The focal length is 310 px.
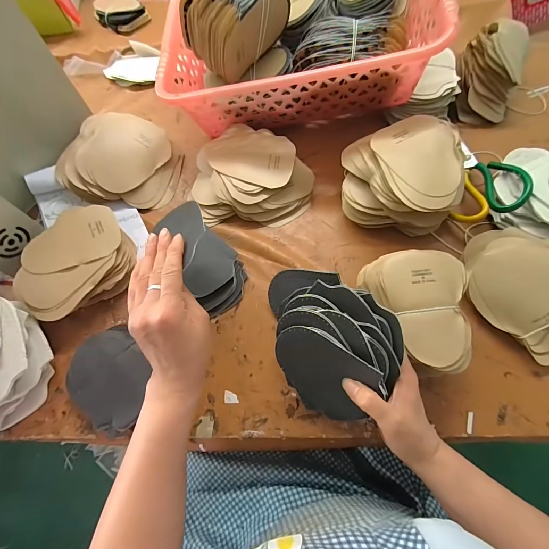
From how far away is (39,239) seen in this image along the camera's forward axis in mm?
437

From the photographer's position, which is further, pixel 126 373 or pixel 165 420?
pixel 126 373

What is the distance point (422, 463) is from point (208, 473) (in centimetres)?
29.5

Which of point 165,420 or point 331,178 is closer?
point 165,420

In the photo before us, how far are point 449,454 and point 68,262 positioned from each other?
1.669 ft

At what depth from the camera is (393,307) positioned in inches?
14.07

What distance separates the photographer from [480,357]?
0.393 meters

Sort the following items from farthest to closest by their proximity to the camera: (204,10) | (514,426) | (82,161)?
(82,161)
(204,10)
(514,426)

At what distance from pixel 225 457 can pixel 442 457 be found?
0.967 feet

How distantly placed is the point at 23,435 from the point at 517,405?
0.608m

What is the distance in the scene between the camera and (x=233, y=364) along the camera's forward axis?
414 mm

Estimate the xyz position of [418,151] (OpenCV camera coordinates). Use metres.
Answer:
(0.191, -0.163, 0.413)

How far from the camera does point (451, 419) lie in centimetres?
37.2

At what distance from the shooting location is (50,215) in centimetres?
49.2

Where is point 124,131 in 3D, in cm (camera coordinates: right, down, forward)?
(-24.3, -23.2, 50.3)

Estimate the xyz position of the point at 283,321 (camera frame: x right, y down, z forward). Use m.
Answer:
(0.010, 0.052, 0.344)

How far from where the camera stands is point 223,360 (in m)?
0.417

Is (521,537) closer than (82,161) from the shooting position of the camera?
Yes

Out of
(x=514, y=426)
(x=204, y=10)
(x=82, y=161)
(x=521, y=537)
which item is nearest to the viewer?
(x=521, y=537)

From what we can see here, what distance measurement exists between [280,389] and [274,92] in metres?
0.417

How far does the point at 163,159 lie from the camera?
523mm

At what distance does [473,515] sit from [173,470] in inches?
11.46

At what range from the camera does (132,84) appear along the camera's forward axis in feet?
2.037
